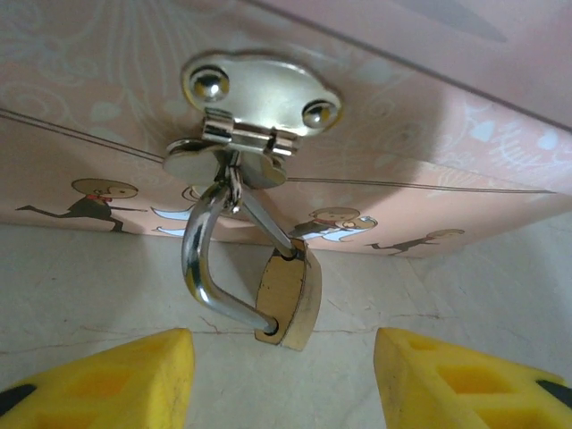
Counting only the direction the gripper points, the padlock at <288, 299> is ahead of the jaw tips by 1.0 cm.
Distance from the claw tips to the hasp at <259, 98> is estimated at 6.7 cm.
